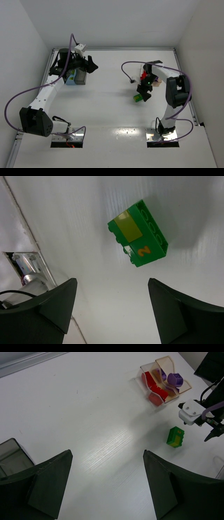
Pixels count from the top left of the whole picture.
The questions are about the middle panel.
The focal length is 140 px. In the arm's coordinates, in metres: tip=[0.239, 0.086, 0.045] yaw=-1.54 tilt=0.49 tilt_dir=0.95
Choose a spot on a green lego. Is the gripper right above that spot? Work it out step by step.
Green lego: pixel (140, 235)
Where the gripper would land: (129, 254)
Error right in the image ≈ 0.018 m
Error up in the image ≈ 0.043 m
Image right, in the arm's axes = (cos(yaw), sin(yaw)) = (cos(-1.54), sin(-1.54)) = (0.031, -1.000)
Image up, in the arm's axes = (-sin(yaw), cos(yaw)) = (1.000, 0.031)
Move = error right × image right + error up × image up = 0.018 × (0.031, -1.000) + 0.043 × (1.000, 0.031) = (0.044, -0.017) m
Goal = tip + move = (0.239, 0.086) + (0.044, -0.017) = (0.283, 0.069) m
Length of the move = √(0.044² + (-0.017)²) = 0.047 m
Lined up (within 0.02 m)? 0.047 ≥ 0.02, so no
